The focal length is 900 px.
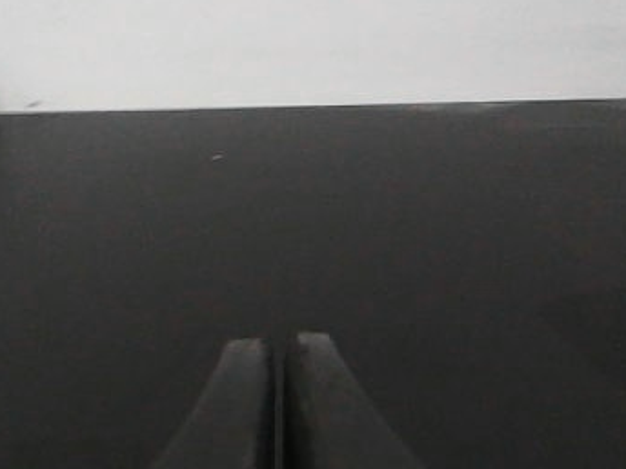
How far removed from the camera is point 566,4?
0.851m

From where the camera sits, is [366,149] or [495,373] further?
[366,149]

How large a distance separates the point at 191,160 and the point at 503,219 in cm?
28.0

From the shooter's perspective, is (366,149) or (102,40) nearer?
(366,149)

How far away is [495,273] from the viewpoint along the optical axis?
2.044 ft

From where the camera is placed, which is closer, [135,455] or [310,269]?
[135,455]

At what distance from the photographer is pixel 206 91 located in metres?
0.914

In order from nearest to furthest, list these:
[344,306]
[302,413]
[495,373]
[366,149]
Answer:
[302,413] → [495,373] → [344,306] → [366,149]

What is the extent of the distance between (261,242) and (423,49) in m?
0.317

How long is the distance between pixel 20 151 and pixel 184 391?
41.4cm

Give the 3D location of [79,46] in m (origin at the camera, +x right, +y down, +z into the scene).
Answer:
(-0.239, -0.192, 0.900)

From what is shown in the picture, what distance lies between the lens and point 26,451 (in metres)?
0.486

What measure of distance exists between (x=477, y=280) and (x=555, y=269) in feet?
0.183

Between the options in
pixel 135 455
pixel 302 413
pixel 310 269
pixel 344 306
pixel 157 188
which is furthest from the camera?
pixel 157 188

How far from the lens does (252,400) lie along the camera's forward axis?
0.100 m

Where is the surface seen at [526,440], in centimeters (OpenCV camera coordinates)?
(11.0, 10.6, 48.0)

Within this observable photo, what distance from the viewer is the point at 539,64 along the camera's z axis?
0.882 meters

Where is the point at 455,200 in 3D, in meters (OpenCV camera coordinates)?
(0.112, -0.027, 0.715)

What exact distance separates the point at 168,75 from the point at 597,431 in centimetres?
58.0

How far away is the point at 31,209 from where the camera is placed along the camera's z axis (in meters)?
0.733

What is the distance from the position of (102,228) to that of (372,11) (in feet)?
1.138

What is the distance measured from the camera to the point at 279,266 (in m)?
0.640

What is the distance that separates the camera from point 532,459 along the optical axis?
46.9 cm
